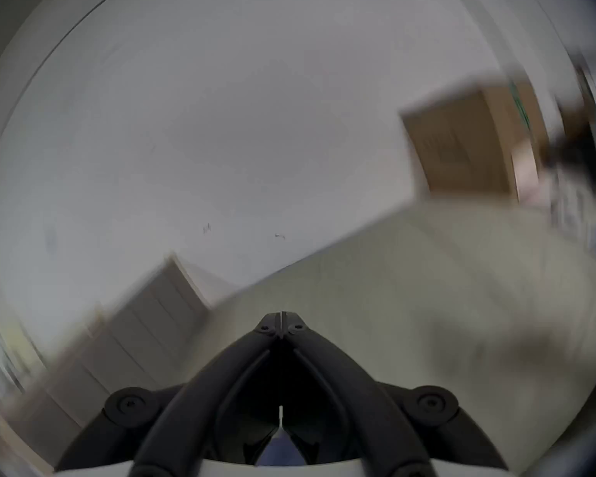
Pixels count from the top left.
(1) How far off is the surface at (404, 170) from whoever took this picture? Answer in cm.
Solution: 113 cm
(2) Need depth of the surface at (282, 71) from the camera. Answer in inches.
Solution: 37 in
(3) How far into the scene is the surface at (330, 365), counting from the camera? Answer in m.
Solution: 0.07 m
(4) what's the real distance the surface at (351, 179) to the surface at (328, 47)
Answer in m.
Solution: 0.78 m
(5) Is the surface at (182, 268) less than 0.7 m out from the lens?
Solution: no
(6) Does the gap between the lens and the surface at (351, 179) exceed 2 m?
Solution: no
